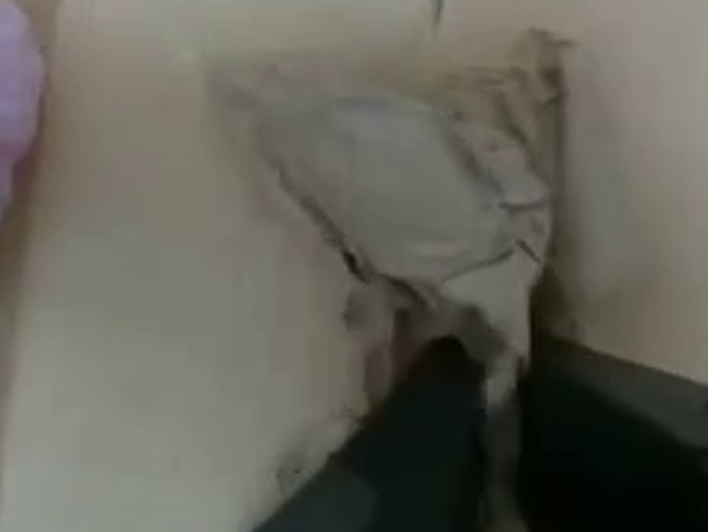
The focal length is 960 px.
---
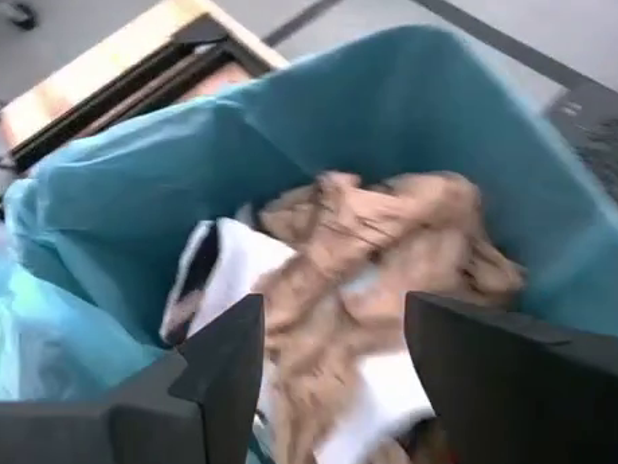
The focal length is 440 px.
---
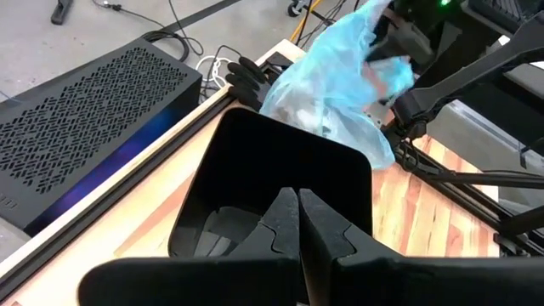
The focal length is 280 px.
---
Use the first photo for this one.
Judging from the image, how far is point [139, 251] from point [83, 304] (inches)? 0.4 inches
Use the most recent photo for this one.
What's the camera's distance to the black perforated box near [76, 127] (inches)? 25.9 inches
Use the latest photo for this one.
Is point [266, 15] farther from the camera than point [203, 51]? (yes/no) yes
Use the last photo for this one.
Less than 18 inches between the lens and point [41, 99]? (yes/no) no
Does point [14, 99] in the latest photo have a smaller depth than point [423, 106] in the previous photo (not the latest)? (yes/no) no
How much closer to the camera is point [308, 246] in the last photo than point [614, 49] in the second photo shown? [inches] 50.3 inches
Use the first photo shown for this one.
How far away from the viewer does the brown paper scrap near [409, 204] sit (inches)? 4.0 inches
